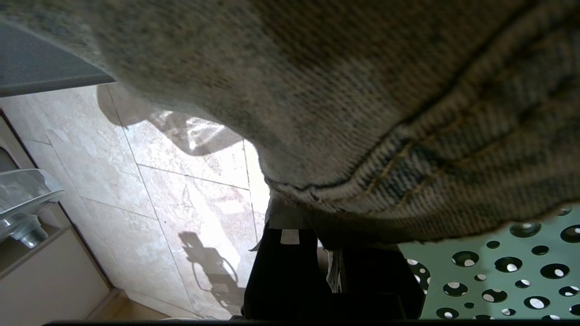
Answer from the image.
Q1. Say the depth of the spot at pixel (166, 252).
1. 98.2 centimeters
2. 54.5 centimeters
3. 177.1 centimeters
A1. 1

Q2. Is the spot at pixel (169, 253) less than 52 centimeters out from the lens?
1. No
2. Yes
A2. 1

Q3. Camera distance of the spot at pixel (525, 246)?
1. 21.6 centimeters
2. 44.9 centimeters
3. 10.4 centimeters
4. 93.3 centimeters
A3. 1

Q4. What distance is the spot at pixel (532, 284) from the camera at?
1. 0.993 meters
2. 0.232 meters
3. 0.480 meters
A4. 2

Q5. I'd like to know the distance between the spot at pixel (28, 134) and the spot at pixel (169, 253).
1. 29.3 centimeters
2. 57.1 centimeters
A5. 2

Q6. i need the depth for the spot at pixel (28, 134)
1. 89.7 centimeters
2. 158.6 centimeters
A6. 1

